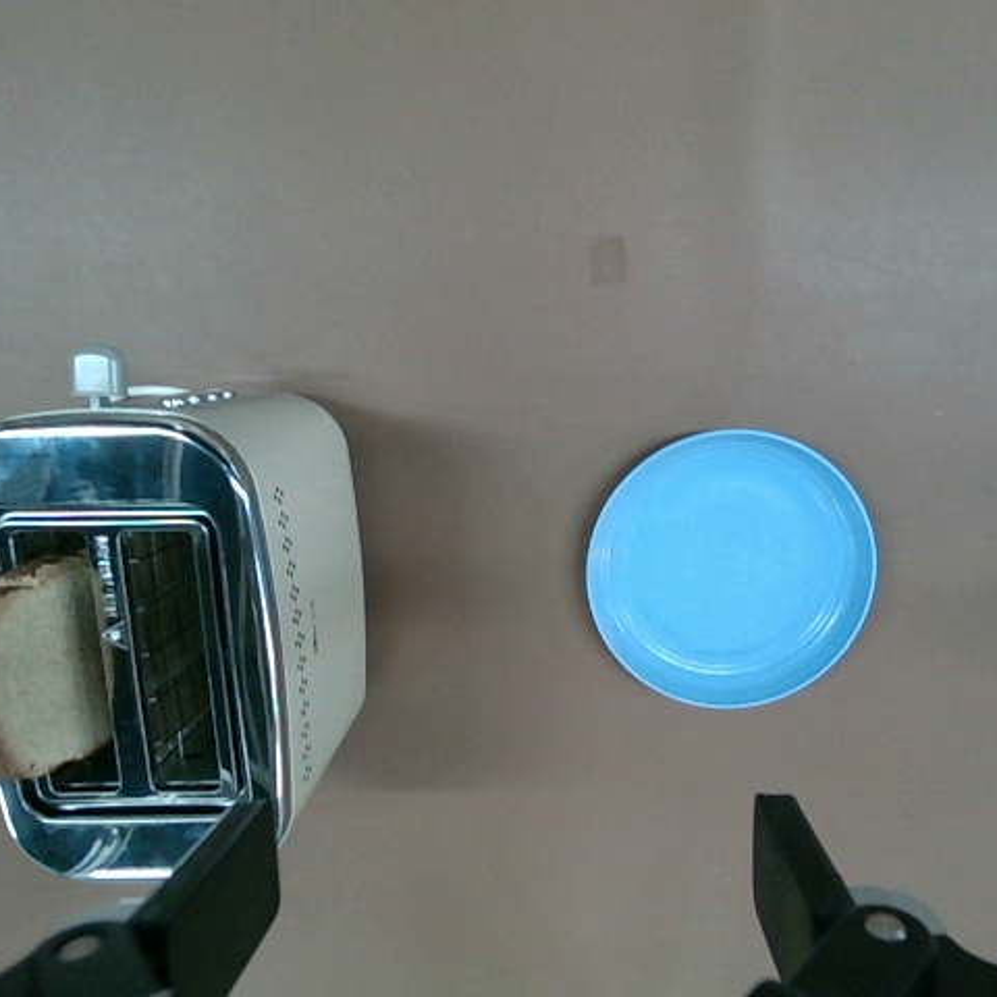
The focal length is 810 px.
Question: What distance separates the slice at column 28, row 684 from the camera?
(A) 682 mm
(B) 373 mm
Answer: B

Question: If you want to line up with the slice at column 28, row 684, is it a left or a right move?
(A) left
(B) right
Answer: A

Question: how far left right up down to get on the toaster
(A) 163 mm to the left; 45 mm up
(B) 163 mm to the right; 45 mm up
(C) 163 mm to the right; 45 mm down
(D) 163 mm to the left; 45 mm down
Answer: A

Question: Please say whether the blue plate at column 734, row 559 lies to the right of the robot's hand.
(A) No
(B) Yes
Answer: B

Question: Along the approach axis only, how far from the fingertips to the toaster?
(A) 112 mm
(B) 220 mm
Answer: B

Question: How far should the end effector advance along its axis to be level with the blue plate?
(A) 186 mm
(B) 404 mm
Answer: B

